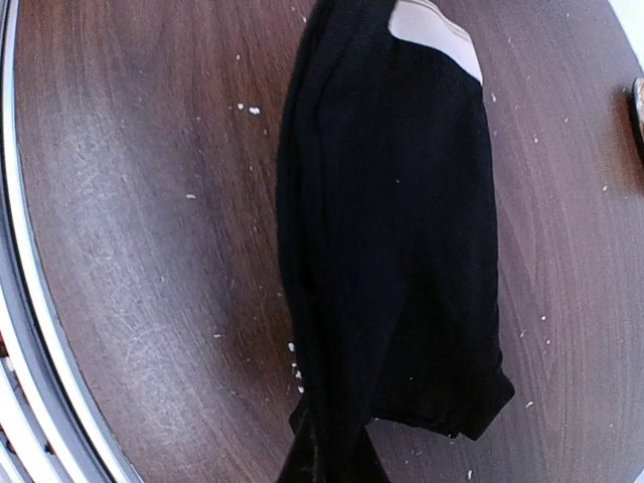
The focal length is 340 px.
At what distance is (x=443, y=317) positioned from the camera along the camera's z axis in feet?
0.56

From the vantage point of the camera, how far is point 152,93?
14.1cm

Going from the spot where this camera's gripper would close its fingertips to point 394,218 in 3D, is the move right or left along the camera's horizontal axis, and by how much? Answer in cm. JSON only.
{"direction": "right", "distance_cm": 3.1}

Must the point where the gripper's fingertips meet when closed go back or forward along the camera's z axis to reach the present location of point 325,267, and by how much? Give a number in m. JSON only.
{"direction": "forward", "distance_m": 0.056}

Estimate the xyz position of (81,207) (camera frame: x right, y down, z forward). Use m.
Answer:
(-0.114, -0.015, 0.130)

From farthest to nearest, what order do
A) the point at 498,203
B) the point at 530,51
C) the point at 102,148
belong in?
the point at 530,51 > the point at 498,203 > the point at 102,148

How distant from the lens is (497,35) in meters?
0.21

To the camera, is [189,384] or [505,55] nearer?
[189,384]

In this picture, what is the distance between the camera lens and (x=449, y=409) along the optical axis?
0.18m

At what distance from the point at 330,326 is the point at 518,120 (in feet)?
0.64

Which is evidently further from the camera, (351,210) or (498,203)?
(498,203)

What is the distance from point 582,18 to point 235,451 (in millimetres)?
522

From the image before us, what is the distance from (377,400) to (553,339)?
0.15 metres

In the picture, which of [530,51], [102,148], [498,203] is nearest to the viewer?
[102,148]

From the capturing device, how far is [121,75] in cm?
13.6

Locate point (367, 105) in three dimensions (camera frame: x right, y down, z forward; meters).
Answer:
(0.020, -0.066, 0.160)

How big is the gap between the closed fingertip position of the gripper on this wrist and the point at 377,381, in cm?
7.5

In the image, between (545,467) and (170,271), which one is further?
(545,467)

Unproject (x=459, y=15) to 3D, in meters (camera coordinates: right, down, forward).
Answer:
(0.097, -0.164, 0.200)

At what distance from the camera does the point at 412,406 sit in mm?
172

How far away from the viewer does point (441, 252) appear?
0.17 meters

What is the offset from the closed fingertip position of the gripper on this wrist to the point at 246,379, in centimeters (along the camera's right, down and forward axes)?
(-4.0, 1.2, 5.7)

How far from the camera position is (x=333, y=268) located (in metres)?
0.15

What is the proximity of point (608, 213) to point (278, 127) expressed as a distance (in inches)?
11.86

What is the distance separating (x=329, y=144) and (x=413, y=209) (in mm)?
52

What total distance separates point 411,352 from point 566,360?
0.535 ft

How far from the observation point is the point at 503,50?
0.691 ft
